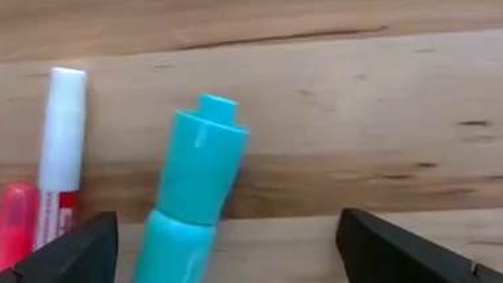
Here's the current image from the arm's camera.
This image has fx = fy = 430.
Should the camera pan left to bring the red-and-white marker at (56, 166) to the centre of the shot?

Yes.

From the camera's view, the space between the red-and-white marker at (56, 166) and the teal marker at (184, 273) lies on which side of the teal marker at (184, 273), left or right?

Left.

